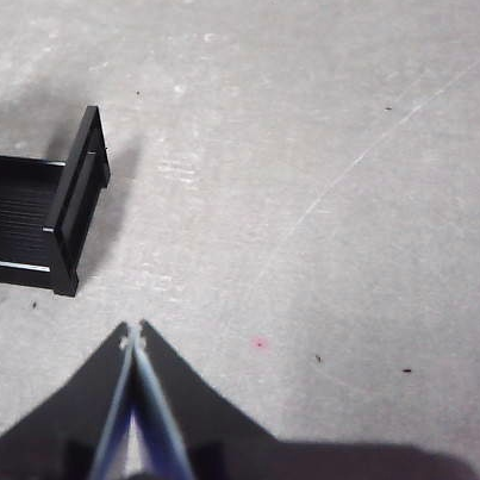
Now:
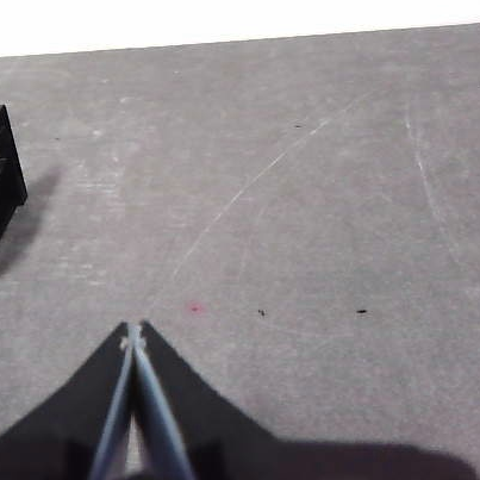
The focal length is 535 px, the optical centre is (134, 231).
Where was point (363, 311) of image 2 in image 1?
[409, 371]
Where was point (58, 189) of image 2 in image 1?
[140, 171]
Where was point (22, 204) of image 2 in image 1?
[105, 186]
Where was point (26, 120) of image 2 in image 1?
[105, 59]
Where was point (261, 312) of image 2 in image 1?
[318, 358]
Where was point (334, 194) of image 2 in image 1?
[408, 219]
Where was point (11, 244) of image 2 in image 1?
[97, 239]
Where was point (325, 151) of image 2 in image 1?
[411, 154]
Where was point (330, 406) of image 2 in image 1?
hidden
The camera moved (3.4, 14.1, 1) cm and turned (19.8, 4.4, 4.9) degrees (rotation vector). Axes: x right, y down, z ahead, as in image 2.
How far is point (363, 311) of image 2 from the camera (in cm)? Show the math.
Same point in image 1: (409, 371)
Lens distortion: small
Corrected for the turn = (409, 371) rotated by (-19.8, -4.4, -4.9) degrees = (418, 559)
Disparity in y = 559 − 311 = 248 px
Pixels from centre = 559 − 231 = 328 px
Depth = (focal length × move down − pixels from centre × move ahead) / disparity = (535 × 14.1 − 328 × 1) / 248 = (7543.5 − 328) / 248 = 7215.5 / 248 = 29.1 cm
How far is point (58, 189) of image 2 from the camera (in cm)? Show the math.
Same point in image 1: (140, 171)
Lens distortion: small
Corrected for the turn = (140, 171) rotated by (-19.8, -4.4, -4.9) degrees = (101, 360)
Disparity in y = 360 − 189 = 171 px
Pixels from centre = 360 − 231 = 129 px
Depth = (focal length × move down − pixels from centre × move ahead) / disparity = (535 × 14.1 − 129 × 1) / 171 = (7543.5 − 129) / 171 = 7414.5 / 171 = 43.4 cm
